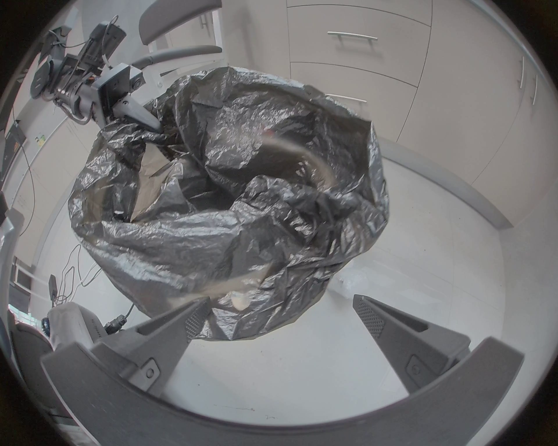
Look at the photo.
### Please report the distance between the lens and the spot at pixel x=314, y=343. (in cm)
26.4 centimeters.

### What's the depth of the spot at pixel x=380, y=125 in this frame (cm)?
42.8 centimeters.

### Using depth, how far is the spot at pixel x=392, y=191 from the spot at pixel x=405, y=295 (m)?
0.354 meters.

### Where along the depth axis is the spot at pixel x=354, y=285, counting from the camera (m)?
0.267 meters.

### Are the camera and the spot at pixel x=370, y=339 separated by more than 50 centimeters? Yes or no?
No.

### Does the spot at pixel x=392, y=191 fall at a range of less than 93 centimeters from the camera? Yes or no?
Yes.

